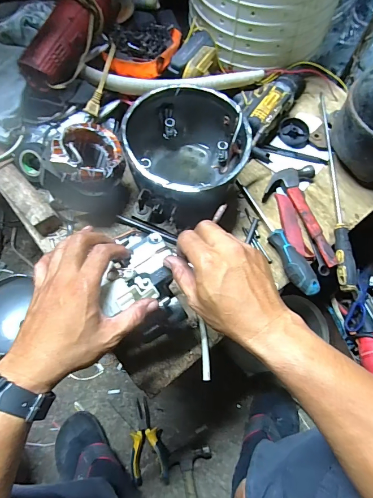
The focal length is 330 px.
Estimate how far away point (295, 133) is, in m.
0.613
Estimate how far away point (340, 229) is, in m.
0.560
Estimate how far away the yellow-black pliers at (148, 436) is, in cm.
69.2
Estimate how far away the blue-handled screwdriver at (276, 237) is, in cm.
52.6
